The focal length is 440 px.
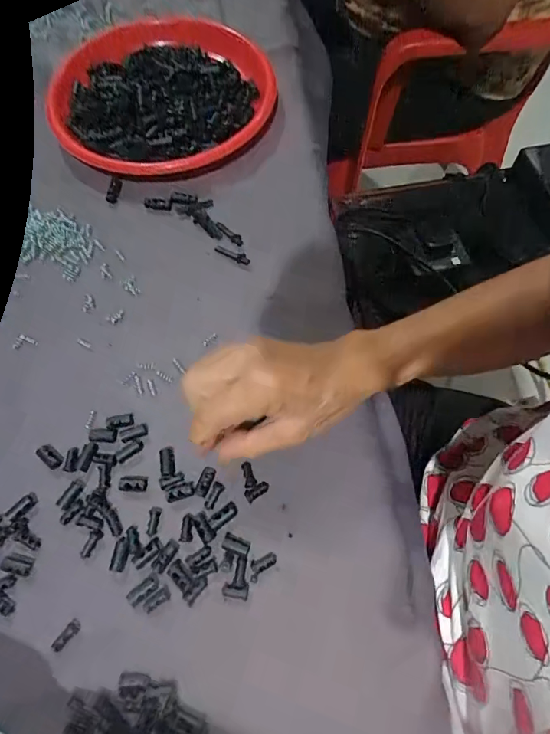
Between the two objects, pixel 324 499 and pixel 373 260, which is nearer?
pixel 324 499

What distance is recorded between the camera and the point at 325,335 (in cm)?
35.9

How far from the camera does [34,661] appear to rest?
10.55 inches

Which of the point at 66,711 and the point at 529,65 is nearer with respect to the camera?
the point at 66,711

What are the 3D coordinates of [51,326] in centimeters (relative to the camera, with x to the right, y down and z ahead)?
(-18.4, -3.3, 36.2)

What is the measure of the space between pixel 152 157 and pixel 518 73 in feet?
1.601

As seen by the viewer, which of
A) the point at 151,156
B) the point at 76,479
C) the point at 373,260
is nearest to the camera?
the point at 76,479

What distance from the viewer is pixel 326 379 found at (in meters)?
0.269

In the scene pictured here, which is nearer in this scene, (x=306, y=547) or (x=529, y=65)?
(x=306, y=547)

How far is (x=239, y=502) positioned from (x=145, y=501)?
6.5 cm

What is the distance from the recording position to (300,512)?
30.5 centimetres

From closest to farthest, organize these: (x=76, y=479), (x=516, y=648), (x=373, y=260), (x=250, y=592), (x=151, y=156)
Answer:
(x=516, y=648) < (x=250, y=592) < (x=76, y=479) < (x=151, y=156) < (x=373, y=260)

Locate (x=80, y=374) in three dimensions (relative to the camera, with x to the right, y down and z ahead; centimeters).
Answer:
(-15.3, 0.6, 34.6)

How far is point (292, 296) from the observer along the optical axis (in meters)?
0.370

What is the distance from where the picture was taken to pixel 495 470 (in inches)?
12.90

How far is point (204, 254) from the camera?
38.9cm

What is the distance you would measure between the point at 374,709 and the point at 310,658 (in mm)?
43

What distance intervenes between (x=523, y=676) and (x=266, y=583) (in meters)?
0.147

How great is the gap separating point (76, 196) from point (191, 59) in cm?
19.7

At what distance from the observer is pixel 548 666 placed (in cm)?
21.3

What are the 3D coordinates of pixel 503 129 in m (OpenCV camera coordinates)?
(0.353, -0.367, 0.679)

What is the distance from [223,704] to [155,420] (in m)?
0.183

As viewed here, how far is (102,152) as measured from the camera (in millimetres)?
411
